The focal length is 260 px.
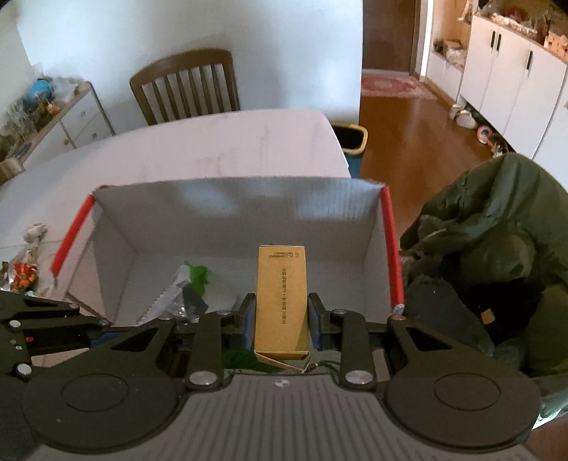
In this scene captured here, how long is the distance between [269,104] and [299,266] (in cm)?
116.6

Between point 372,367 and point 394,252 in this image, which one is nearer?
point 372,367

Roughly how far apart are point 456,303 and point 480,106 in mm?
1945

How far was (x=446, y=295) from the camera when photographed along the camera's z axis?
42.4cm

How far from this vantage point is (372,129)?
1664 mm

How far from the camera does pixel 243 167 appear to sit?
0.369m

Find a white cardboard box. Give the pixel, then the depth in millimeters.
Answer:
(234, 202), 216 millimeters

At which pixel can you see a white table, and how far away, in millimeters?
(213, 142), 417 millimeters

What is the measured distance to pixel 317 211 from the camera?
8.33 inches

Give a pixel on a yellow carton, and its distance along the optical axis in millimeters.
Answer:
(282, 298), 135 millimeters

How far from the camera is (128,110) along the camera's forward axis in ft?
3.463

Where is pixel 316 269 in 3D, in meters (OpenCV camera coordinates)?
(0.034, 0.032, 0.262)

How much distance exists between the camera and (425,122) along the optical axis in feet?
5.573

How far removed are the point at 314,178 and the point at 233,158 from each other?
9.14 inches

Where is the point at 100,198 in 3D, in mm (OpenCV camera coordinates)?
(-184, -40, 222)

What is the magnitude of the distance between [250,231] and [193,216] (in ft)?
0.179

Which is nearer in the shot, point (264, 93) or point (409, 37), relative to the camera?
point (264, 93)

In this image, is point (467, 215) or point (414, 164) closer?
point (467, 215)

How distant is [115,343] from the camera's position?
6.4cm

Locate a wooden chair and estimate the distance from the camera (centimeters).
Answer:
[188,85], 93.1 centimeters

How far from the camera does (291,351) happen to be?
0.386ft

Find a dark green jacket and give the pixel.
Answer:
[497, 241]

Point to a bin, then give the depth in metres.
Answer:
[350, 142], 1.172 metres
